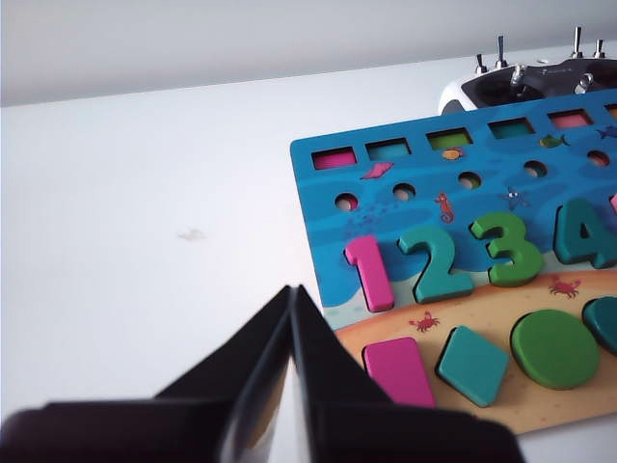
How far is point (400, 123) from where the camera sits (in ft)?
0.876

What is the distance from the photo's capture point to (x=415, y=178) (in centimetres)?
24.6

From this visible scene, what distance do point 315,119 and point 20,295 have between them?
11.16 inches

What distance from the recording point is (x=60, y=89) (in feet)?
1.692

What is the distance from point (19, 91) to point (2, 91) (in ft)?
0.062

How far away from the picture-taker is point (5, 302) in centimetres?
26.4

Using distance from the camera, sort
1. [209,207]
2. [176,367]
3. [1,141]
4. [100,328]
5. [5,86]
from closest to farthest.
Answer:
[176,367] → [100,328] → [209,207] → [1,141] → [5,86]

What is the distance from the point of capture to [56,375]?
8.80 inches

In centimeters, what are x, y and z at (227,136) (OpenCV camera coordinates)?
(-8.4, -9.0, 41.2)

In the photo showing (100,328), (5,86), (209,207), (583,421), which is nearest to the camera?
(583,421)

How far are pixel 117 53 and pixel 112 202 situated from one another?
25.1 cm

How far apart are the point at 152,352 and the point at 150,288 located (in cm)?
4.7

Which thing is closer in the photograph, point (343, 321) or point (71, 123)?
point (343, 321)

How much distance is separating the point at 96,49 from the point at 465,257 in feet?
1.557

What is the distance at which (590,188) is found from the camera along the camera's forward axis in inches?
9.41

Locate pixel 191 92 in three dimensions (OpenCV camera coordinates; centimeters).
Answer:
(-14.3, -16.1, 50.2)

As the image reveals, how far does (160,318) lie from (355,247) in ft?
0.387

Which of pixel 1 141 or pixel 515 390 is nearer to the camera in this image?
pixel 515 390

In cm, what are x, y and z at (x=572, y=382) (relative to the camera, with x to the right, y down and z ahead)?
(10.5, 6.1, 18.0)

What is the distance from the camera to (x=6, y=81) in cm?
50.0

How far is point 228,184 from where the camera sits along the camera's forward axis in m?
0.346

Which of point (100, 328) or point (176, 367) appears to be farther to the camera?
point (100, 328)

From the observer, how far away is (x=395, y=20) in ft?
1.690
